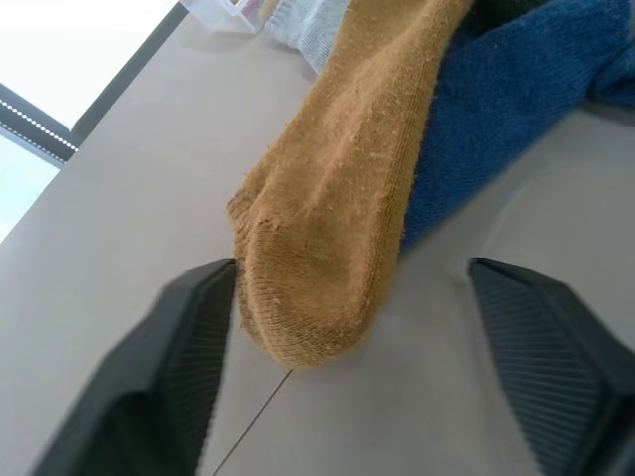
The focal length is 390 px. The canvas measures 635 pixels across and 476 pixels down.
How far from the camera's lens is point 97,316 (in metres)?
0.24

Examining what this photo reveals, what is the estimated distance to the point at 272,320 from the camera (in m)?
0.11

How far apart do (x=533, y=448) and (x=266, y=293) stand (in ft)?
0.23

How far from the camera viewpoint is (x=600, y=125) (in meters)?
0.12

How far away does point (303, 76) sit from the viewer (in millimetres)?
232

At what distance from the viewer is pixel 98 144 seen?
17.29 inches

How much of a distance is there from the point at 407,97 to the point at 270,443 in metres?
0.11

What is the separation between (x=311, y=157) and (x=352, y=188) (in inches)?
1.65

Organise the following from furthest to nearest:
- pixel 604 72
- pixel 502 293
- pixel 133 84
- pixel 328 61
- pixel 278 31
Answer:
pixel 133 84 → pixel 278 31 → pixel 328 61 → pixel 604 72 → pixel 502 293

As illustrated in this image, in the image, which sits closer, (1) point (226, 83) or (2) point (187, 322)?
(2) point (187, 322)

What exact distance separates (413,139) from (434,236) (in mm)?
34

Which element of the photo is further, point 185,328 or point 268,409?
point 268,409

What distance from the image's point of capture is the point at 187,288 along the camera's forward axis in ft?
0.26

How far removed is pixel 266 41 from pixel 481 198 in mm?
228

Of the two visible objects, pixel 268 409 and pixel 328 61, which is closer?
pixel 268 409

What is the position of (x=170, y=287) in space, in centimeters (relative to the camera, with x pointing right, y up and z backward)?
(-3.1, -1.0, -8.2)

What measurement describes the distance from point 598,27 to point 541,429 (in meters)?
0.12

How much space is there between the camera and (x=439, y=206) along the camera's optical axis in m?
0.12

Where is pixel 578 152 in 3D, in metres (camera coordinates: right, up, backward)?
(0.078, 0.026, -0.115)

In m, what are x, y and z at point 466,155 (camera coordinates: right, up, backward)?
(0.048, 0.027, -0.126)

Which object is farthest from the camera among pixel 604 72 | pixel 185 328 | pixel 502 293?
pixel 604 72

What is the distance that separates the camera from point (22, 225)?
1.564 feet

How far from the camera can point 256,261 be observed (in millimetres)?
117
